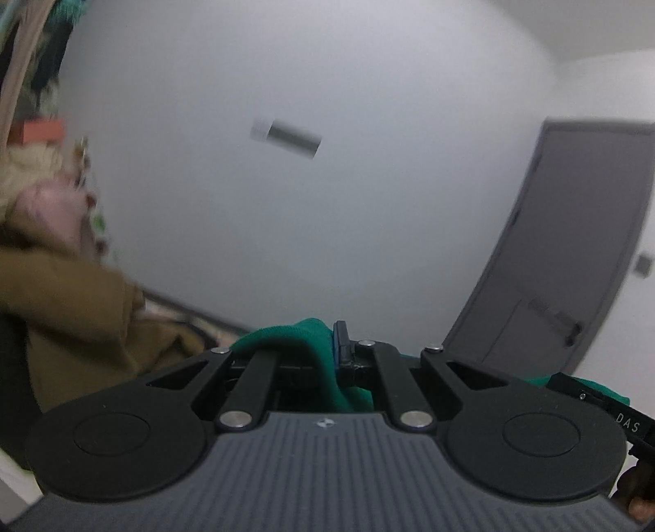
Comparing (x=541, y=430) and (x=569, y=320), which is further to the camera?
(x=569, y=320)

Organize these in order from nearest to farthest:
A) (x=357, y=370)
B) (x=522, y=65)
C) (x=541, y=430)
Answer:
1. (x=541, y=430)
2. (x=357, y=370)
3. (x=522, y=65)

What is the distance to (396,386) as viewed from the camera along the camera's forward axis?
0.075 m

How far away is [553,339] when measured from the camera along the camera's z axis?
119.8cm

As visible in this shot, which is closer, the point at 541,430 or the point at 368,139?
the point at 541,430

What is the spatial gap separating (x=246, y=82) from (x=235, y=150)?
1.208 feet

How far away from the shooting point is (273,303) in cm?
171.6

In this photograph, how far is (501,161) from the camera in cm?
164.8

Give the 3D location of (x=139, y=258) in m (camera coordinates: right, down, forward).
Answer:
(-1.101, -0.020, 1.532)

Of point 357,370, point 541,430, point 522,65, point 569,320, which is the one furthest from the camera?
point 522,65

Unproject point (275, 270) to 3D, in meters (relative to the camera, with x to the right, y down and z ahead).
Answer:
(-0.304, 0.045, 1.663)

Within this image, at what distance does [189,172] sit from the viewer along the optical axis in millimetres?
1441

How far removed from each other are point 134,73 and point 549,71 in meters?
2.686

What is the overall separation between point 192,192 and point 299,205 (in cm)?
57.5

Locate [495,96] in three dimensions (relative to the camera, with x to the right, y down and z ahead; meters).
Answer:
(1.020, -1.023, 1.513)

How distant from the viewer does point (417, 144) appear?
1561 millimetres

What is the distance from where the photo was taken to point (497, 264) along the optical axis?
1728 millimetres

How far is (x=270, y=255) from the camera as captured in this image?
1636 millimetres

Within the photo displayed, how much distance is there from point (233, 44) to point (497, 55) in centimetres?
158.2

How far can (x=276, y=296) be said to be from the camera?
1708 mm

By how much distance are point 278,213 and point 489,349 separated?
1.399 meters

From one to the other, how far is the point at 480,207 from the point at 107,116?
7.503 ft

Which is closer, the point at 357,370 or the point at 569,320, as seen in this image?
the point at 357,370
